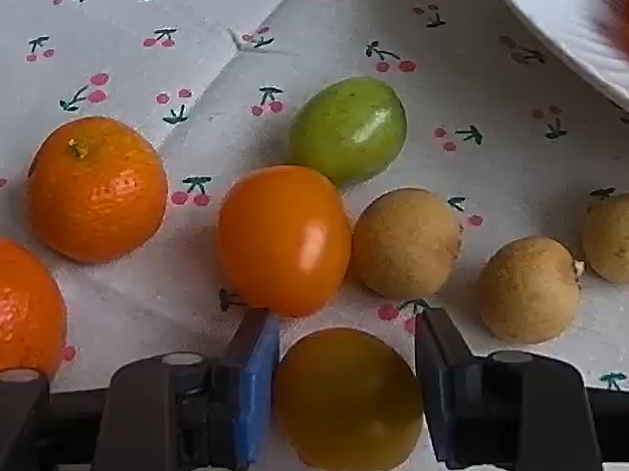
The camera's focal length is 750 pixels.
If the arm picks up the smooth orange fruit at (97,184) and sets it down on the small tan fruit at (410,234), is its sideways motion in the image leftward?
no

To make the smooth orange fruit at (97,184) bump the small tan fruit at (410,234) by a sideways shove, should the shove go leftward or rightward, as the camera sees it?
rightward

